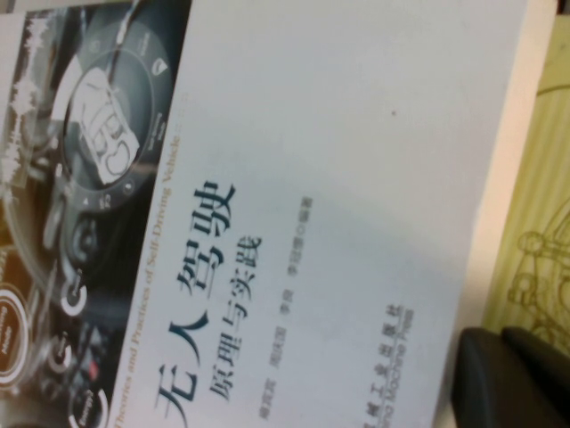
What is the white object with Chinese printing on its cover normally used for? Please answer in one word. Reading
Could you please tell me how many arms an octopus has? An octopus has eight arms.
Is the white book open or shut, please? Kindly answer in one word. Shut
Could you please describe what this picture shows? It shows a mostly white book with Chinese text on its cover, lying on its side over a yellow-green item with line drawings, with a dark gripper finger in the lower right corner.
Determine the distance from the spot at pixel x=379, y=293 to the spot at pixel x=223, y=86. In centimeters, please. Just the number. 7.2
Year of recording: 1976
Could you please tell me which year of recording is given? The year of recording given is 1976.
